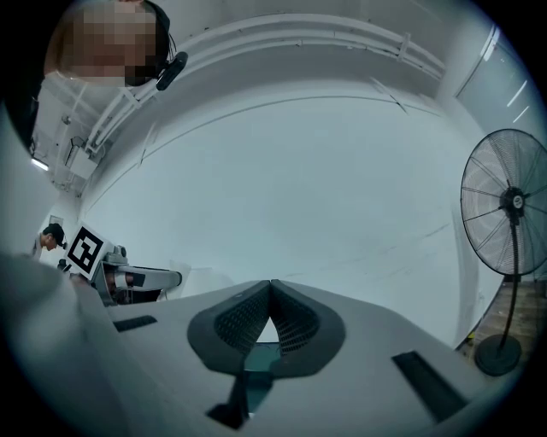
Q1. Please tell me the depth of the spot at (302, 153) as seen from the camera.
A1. ~64.6 centimetres

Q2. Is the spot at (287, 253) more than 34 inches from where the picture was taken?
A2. no

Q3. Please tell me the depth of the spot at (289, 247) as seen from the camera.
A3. ~52.7 centimetres

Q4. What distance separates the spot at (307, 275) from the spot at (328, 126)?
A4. ~85.2 centimetres

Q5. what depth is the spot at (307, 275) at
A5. ~48.5 centimetres

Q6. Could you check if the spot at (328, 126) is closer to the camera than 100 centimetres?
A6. yes

